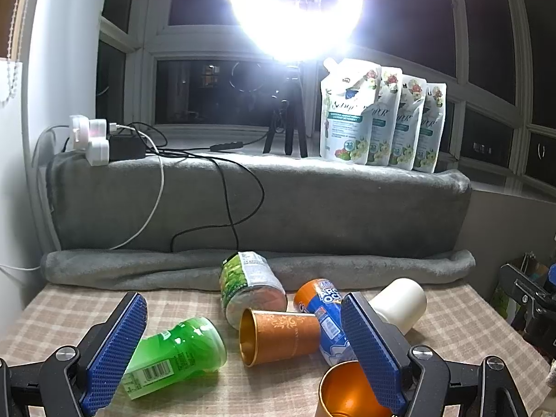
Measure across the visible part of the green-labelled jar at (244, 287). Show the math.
Real size ≈ 7.6 cm
Opposite edges: (220, 297), (275, 275)
Apparent size = √((275 − 220)² + (297 − 275)²) = 59 px
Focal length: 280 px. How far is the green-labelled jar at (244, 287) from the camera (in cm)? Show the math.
Depth = focal length × real size ÷ apparent size = 280 × 7.6 ÷ 59 = 36.1 cm
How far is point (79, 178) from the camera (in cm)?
42.1
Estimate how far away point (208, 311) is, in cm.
40.7
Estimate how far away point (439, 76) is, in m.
1.088
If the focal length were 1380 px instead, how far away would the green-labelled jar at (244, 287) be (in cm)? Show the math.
Depth = focal length × real size ÷ apparent size = 1380 × 7.6 ÷ 59 = 177.8 cm
